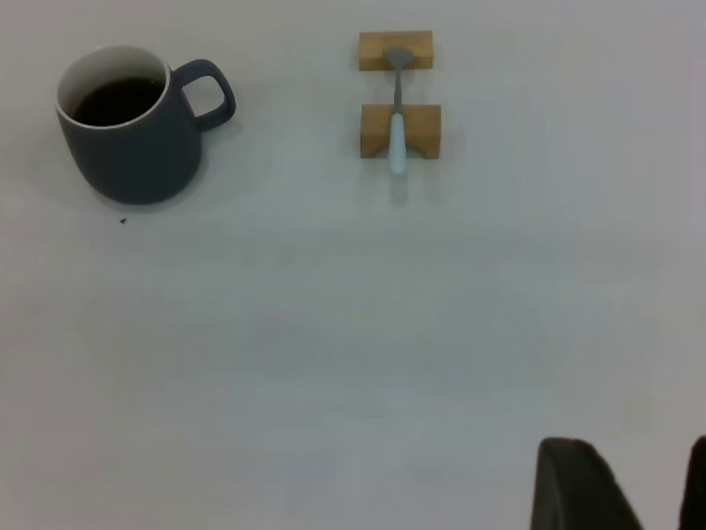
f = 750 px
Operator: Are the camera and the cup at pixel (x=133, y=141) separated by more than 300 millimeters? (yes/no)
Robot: Yes
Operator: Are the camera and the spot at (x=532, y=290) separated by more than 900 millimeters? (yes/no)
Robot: No
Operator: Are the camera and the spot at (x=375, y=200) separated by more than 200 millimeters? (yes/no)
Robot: Yes
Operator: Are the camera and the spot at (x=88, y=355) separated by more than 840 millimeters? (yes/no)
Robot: No
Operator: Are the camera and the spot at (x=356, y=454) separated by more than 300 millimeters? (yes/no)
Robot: Yes
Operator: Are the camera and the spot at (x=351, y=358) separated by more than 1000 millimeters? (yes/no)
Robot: No
